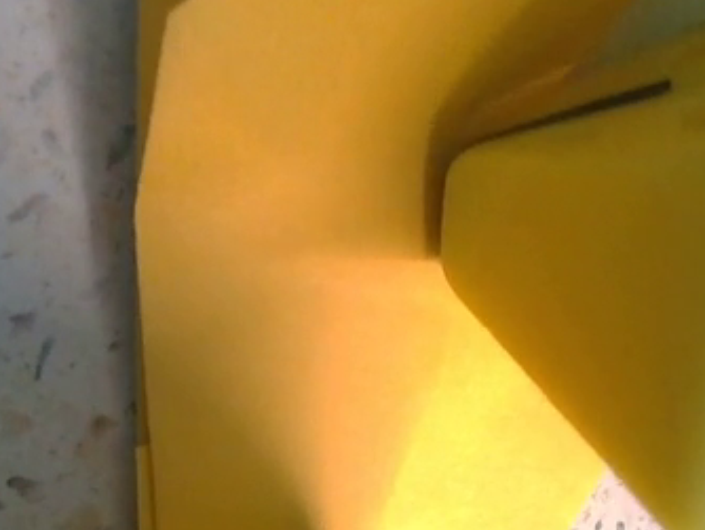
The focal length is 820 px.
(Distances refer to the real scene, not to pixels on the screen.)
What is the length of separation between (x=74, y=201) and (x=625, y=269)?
4.4 centimetres

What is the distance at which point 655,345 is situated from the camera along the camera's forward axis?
65 millimetres

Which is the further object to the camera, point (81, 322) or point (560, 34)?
point (560, 34)

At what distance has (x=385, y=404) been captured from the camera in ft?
0.30

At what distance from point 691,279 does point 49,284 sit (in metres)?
0.05

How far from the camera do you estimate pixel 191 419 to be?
7.6 centimetres

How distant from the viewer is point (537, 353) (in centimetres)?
7.7

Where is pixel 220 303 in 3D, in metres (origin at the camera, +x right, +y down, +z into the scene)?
(-0.012, 0.003, 0.075)

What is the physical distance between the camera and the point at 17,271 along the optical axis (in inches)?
2.50

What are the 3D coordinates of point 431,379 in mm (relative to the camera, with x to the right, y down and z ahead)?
(9, 13, 96)

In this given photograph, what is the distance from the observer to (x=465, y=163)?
81 millimetres

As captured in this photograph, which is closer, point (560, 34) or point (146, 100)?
point (146, 100)

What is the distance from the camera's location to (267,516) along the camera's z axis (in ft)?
0.28

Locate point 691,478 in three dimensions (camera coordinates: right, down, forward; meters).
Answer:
(0.027, 0.017, 0.065)

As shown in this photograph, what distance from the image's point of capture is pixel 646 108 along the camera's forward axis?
74mm

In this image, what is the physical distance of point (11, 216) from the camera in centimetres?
6.2

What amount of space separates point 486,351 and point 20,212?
0.191ft

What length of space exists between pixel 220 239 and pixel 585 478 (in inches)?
3.07

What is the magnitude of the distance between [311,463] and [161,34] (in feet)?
0.15

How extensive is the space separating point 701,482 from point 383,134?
0.137ft

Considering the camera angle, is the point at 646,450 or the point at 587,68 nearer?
the point at 646,450
